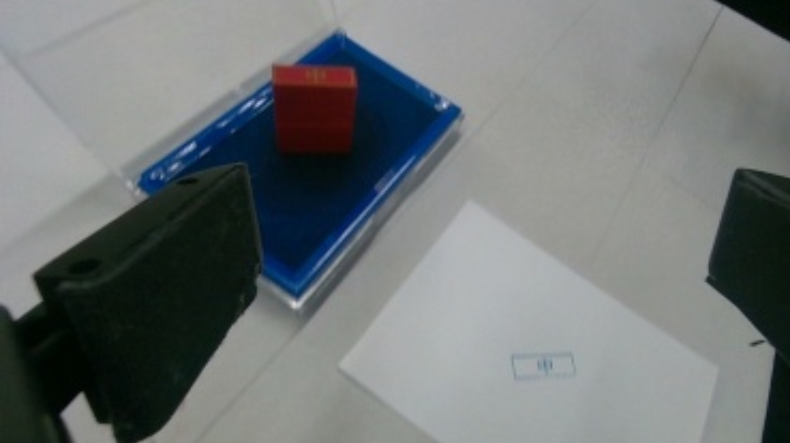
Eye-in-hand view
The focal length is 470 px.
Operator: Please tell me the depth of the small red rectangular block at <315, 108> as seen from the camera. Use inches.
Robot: 7.5
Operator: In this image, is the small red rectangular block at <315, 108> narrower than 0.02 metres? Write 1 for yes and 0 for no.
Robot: 0
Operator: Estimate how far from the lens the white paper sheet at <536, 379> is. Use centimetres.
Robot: 20.2
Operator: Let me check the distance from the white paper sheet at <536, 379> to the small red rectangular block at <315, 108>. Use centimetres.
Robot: 14.8
